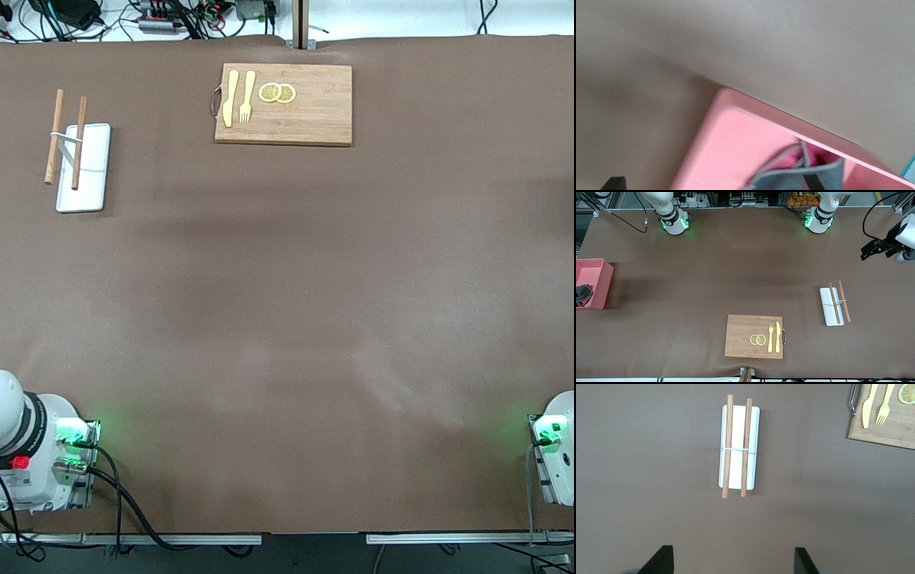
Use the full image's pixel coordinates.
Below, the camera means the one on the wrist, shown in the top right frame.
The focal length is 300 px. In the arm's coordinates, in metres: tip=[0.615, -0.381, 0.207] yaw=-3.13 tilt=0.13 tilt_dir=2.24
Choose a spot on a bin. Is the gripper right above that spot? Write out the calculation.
Bin: at (718, 177)
Spot straight below the gripper: (710, 81)
Gap right in the image: about 0.006 m
Gap up in the image: about -0.137 m
Image right, in the arm's axes = (cos(yaw), sin(yaw)) = (cos(-3.13), sin(-3.13)) = (-1.000, -0.012)
Image up, in the arm's axes = (-sin(yaw), cos(yaw)) = (0.012, -1.000)
Move = gap right * image right + gap up * image up = 0.006 * (-1.000, -0.012) + (-0.137) * (0.012, -1.000) = (-0.008, 0.137) m
Target = tip + move = (0.615, -0.381) + (-0.008, 0.137) = (0.607, -0.244) m
Distance to move = sqrt((-0.008)^2 + 0.137^2) = 0.137 m
Lined up (within 0.02 m)? 0.137 >= 0.02, so no
